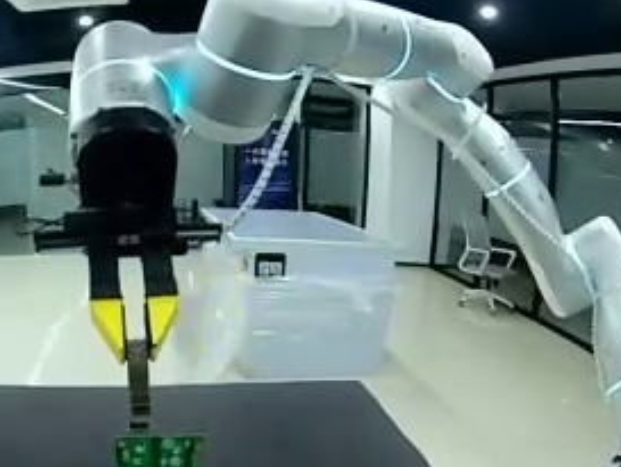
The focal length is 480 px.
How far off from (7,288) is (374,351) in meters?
3.38

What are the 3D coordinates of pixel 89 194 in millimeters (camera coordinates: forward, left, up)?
(316, 153, 33)

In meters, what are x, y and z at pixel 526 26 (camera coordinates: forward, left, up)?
(3.723, -1.993, 1.936)

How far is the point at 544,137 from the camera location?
4580mm

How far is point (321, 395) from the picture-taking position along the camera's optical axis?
73.1cm

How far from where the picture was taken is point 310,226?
3104 millimetres

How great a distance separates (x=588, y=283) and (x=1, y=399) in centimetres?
92.8

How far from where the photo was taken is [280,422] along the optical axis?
0.63 metres

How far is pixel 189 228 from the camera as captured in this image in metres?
0.35

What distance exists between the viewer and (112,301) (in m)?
0.29

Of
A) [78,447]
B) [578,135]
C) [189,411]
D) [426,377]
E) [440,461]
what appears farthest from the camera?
[578,135]

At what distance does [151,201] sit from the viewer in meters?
0.34

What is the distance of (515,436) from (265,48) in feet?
8.16

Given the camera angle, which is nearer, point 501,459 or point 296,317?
point 501,459

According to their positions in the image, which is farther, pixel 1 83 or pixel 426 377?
pixel 1 83

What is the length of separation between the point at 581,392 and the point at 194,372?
107.85 inches

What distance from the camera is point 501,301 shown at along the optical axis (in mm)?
4988

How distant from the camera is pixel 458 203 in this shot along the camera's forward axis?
18.596 ft

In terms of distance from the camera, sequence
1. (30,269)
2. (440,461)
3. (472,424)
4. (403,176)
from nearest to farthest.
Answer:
(440,461) → (472,424) → (30,269) → (403,176)

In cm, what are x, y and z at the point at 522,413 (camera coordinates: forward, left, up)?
(257.1, -133.4, -98.0)

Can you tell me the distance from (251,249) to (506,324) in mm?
3117

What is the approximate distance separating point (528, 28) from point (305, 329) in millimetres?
3399
